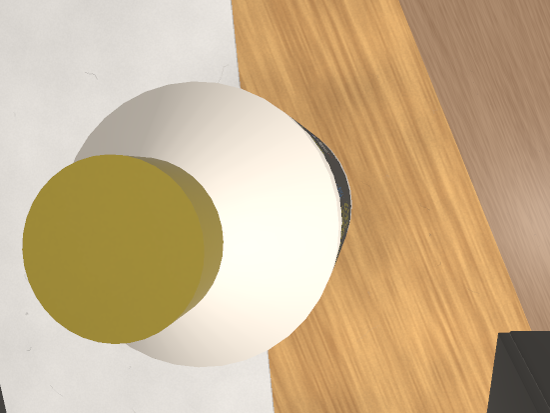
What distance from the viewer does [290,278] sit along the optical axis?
0.441ft

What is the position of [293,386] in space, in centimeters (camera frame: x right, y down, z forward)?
(0.8, 7.5, 26.4)

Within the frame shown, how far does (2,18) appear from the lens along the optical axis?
273 mm

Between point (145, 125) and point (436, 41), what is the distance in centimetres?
99.0

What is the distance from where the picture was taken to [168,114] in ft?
0.442

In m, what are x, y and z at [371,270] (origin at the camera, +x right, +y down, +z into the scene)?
(0.039, 0.026, 0.257)

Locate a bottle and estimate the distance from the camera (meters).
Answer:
[165,230], 0.099 meters

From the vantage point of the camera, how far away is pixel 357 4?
0.253 metres

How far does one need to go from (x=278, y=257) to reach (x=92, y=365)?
17.5 centimetres

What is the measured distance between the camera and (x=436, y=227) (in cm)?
25.3

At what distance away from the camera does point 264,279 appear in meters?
0.128

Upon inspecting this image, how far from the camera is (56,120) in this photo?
10.70 inches

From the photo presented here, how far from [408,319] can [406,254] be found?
26 millimetres

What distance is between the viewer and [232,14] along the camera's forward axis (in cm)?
25.9
